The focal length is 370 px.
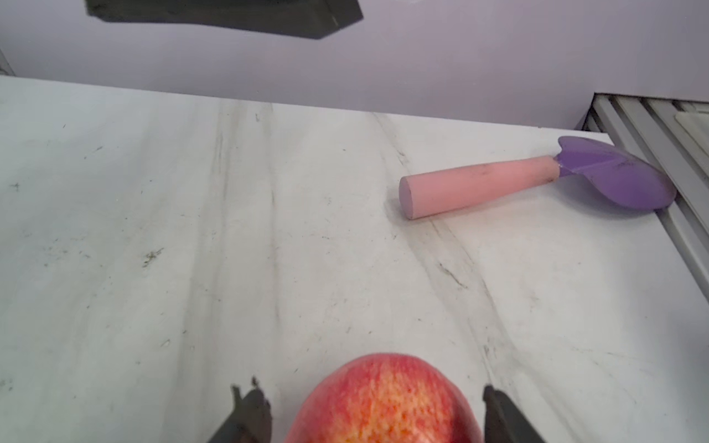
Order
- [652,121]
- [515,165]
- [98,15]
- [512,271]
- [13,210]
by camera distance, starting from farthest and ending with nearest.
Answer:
[652,121], [13,210], [515,165], [512,271], [98,15]

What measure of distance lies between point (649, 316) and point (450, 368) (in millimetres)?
107

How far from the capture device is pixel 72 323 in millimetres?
192

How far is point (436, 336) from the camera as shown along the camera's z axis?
0.177 metres

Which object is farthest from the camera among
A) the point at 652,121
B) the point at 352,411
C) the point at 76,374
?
the point at 652,121

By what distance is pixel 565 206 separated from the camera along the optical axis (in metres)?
0.240

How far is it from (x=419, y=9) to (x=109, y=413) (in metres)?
0.360

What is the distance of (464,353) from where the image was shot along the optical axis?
0.559ft

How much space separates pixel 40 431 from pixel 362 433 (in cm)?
14.5

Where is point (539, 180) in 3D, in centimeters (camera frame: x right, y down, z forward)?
(11.8, -2.5, 22.9)

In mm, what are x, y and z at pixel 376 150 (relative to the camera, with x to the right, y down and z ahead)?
(18, -54, 294)

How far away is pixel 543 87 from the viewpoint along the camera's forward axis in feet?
1.192

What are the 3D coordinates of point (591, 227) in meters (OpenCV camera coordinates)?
(0.149, 0.003, 0.225)

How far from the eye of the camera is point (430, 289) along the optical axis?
197 millimetres

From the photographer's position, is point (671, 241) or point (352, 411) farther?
point (671, 241)

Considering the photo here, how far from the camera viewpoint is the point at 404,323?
0.183 m

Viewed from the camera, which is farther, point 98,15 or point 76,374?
point 76,374

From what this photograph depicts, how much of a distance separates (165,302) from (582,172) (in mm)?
253

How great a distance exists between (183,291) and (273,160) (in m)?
0.119

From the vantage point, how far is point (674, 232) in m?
0.223

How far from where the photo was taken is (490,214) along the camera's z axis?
0.773 feet

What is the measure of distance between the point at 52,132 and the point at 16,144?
24 millimetres

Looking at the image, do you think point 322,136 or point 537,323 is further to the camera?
point 322,136
